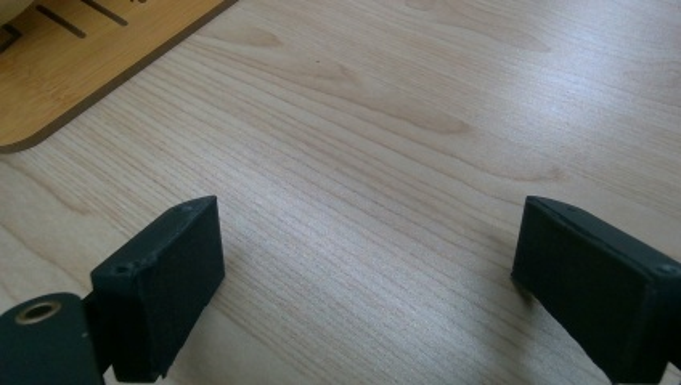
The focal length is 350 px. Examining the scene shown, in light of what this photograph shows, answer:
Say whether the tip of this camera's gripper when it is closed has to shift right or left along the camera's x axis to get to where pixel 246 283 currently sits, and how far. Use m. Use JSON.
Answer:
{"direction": "left", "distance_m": 0.035}

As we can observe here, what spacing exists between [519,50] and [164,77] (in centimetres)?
14.3

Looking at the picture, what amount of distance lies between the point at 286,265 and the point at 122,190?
2.37 inches

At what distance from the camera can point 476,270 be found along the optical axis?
10.0cm

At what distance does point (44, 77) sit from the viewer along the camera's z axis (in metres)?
0.131

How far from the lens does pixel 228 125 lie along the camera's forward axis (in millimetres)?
125

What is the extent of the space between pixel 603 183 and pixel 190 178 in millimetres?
135

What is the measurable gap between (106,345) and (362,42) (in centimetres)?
13.3

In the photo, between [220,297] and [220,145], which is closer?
[220,297]

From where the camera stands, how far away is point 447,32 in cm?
14.8

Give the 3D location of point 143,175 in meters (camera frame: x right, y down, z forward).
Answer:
(-0.065, -0.005, 0.115)

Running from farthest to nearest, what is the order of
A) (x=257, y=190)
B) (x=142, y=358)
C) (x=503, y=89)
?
(x=503, y=89), (x=257, y=190), (x=142, y=358)

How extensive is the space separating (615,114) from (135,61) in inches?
7.15

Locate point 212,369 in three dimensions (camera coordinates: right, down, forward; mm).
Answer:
(-32, 45, 88)

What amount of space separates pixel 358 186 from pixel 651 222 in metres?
0.090

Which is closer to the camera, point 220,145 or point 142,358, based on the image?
point 142,358

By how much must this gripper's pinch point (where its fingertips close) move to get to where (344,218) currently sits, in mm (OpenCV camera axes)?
(-7, 2, -5)

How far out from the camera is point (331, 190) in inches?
4.42

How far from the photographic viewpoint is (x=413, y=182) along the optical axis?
114mm

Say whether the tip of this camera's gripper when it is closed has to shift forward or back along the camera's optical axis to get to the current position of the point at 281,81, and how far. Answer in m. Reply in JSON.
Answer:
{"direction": "forward", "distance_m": 0.023}

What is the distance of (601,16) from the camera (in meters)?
0.153

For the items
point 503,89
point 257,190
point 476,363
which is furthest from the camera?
point 503,89

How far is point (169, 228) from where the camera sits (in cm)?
7.0

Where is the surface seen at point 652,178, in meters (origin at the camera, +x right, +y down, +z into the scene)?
(0.103, -0.004, 0.114)

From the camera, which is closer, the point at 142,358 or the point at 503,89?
the point at 142,358

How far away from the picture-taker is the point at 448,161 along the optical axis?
117 mm

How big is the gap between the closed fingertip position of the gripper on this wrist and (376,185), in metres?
0.009
